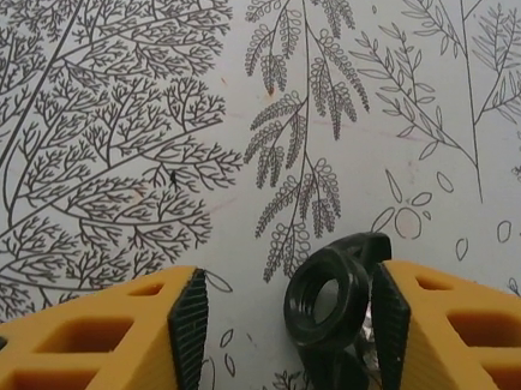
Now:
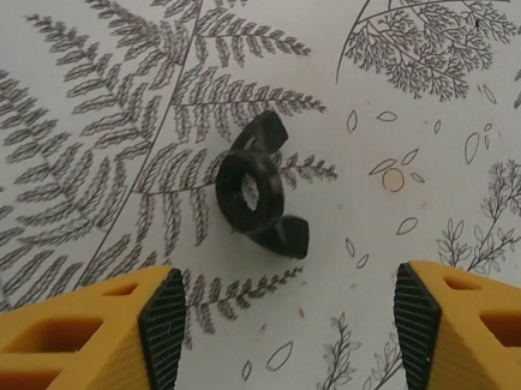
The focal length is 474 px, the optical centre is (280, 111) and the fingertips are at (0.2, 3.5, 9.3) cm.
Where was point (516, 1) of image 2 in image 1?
[233, 116]
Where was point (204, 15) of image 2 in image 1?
out of view
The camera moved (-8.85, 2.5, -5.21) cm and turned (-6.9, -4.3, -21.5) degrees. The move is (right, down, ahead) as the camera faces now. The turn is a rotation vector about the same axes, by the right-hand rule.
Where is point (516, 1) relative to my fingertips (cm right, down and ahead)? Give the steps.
In image 1: (233, 116)
Lens distortion: small
Without the rotation = (233, 116) rotated by (6.9, 4.3, 21.5) degrees = (280, 49)
Disparity in x = 280 - 516 = -236 px
Pixels from centre = 280 - 280 = 0 px
Depth = (focal length · move right - pixels from centre · move ahead) / disparity = (474 · (-8.85) - 0 · (-5.21)) / (-236) = (-4194.9 - 0) / (-236) = -4194.9 / (-236) = 17.8 cm
Right of the camera ≈ 9.0 cm
Down from the camera ≈ -4.2 cm
From the fingertips = (right, down, depth) - fingertips = (9.0, -4.2, 17.8) - (0.2, 3.5, 9.3) = (8.8, -7.7, 8.5) cm
Is that point where the fingertips would close? no
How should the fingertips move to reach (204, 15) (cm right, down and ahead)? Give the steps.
In image 1: out of view, so can't triangulate
Depth by eye ≈ 13.6 cm
Right of the camera = (x - centre x) · depth / focal length = (204 - 280) · 13.6 / 474 = -2.2 cm
Down from the camera = (y - centre y) · depth / focal length = (15 - 111) · 13.6 / 474 = -2.8 cm
From the fingertips = (right, down, depth) - fingertips = (-2.2, -2.8, 13.6) - (0.2, 3.5, 9.3) = (-2.4, -6.3, 4.3) cm
Is that point where the fingertips would close? no
